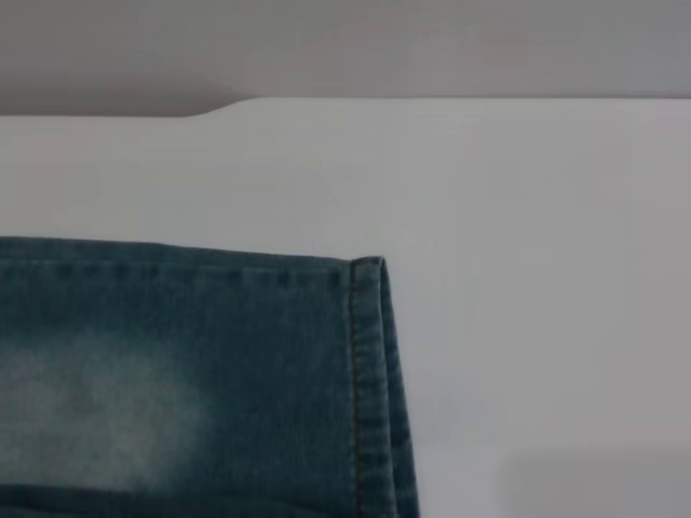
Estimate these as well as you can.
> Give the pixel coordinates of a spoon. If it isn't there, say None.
None
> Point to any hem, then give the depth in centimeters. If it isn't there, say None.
column 367, row 378, 31.5 centimetres
